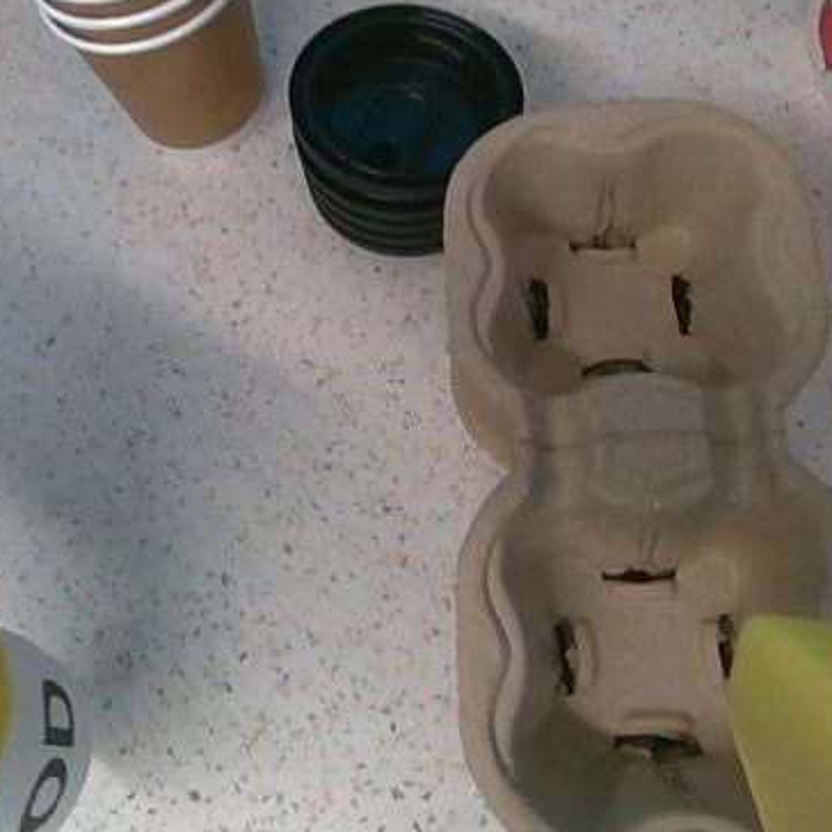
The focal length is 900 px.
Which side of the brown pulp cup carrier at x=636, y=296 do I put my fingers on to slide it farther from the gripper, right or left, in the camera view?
Left.

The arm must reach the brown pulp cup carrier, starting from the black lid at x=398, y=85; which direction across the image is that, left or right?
Right.

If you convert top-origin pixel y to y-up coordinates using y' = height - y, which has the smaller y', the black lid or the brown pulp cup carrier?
The brown pulp cup carrier.

